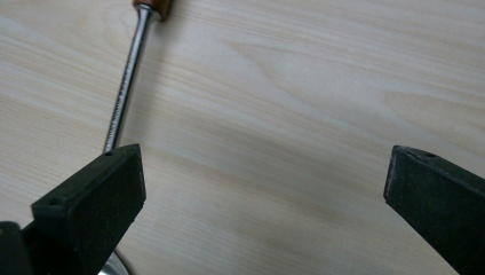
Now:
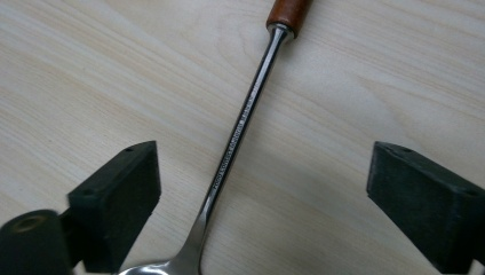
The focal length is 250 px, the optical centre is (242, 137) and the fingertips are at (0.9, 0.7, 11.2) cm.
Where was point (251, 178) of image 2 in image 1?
[146, 149]
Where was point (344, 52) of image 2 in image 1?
[214, 22]
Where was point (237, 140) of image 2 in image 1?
[119, 113]
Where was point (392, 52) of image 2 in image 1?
[255, 15]
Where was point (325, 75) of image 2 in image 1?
[200, 45]
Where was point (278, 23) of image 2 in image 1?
[141, 4]
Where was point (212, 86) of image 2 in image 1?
[103, 72]
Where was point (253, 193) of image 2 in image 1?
[151, 162]
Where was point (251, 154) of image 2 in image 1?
[142, 126]
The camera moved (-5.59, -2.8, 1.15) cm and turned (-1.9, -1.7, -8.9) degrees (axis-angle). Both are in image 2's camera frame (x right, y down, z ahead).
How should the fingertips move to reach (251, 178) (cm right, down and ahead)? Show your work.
In image 1: (146, 149)
Lens distortion: small
Without the rotation = (146, 149) rotated by (1.9, 1.7, 8.9) degrees = (154, 126)
Disparity in x = 154 − 251 = -97 px
Pixels from centre = 154 − 242 = -88 px
Depth = (focal length × move right − pixels from centre × move ahead) ÷ disparity = (250 × (-5.59) − (-88) × 1.15) ÷ (-97) = (-1397.5 − (-101.2)) ÷ (-97) = -1296.3 ÷ (-97) = 13.4 cm
Right of the camera = (x − centre x) × depth ÷ focal length = (251 − 242) × 13.4 ÷ 250 = 0.5 cm
Down from the camera = (y − centre y) × depth ÷ focal length = (178 − 137) × 13.4 ÷ 250 = 2.2 cm
Offset = (right, down, depth) − fingertips = (0.5, 2.2, 13.4) − (0.9, 0.7, 11.2) = (-0.4, 1.5, 2.2) cm
Between the fingers? no
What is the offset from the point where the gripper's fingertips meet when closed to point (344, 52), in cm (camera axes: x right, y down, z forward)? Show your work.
In image 1: (214, 22)
Lens distortion: small
Without the rotation = (214, 22) rotated by (1.9, 1.7, 8.9) degrees = (240, 10)
Disparity in x = 240 − 344 = -104 px
Pixels from centre = 240 − 242 = -2 px
Depth = (focal length × move right − pixels from centre × move ahead) ÷ disparity = (250 × (-5.59) − (-2) × 1.15) ÷ (-104) = (-1397.5 − (-2.3)) ÷ (-104) = -1395.2 ÷ (-104) = 13.4 cm
Right of the camera = (x − centre x) × depth ÷ focal length = (344 − 242) × 13.4 ÷ 250 = 5.5 cm
Down from the camera = (y − centre y) × depth ÷ focal length = (52 − 137) × 13.4 ÷ 250 = -4.6 cm
Offset = (right, down, depth) − fingertips = (5.5, -4.6, 13.4) − (0.9, 0.7, 11.2) = (4.6, -5.3, 2.2) cm
Between the fingers? no
